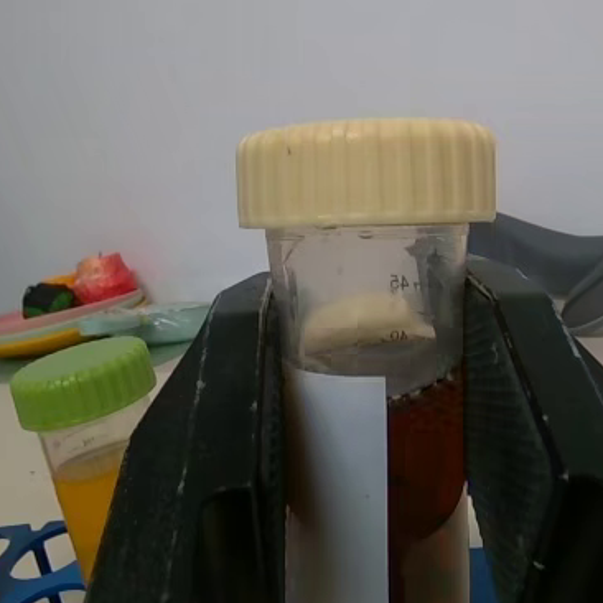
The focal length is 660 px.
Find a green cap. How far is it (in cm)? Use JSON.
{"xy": [86, 381], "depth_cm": 15.2}
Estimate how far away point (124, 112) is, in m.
0.755
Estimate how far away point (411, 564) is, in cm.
7.7
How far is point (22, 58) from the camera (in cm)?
79.6
